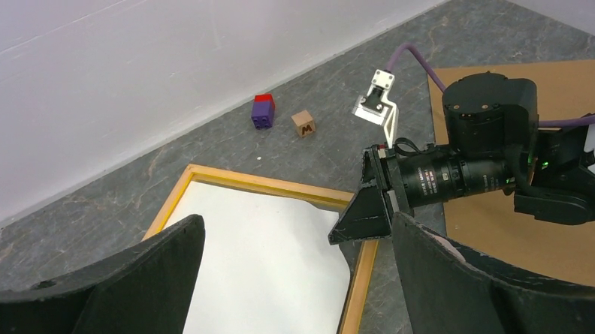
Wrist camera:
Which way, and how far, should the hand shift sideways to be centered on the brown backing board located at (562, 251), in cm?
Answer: Right 31.5 cm.
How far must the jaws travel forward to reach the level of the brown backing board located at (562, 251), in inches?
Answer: 3.8 in.
